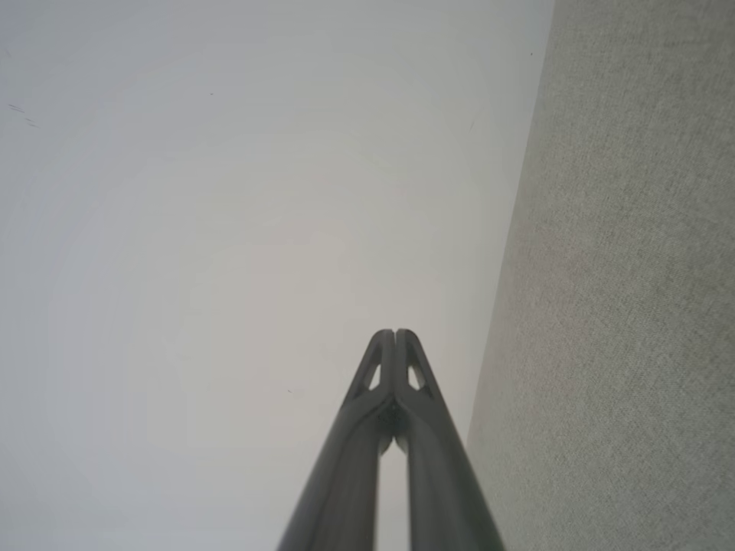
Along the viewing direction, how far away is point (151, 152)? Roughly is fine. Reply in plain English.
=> Measured from the camera, point (151, 152) is 57 cm away.
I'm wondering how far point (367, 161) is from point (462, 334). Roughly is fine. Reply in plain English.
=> The segment joining point (462, 334) and point (367, 161) has a length of 36 cm.
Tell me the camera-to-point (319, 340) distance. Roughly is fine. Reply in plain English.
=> Measured from the camera, point (319, 340) is 73 cm away.
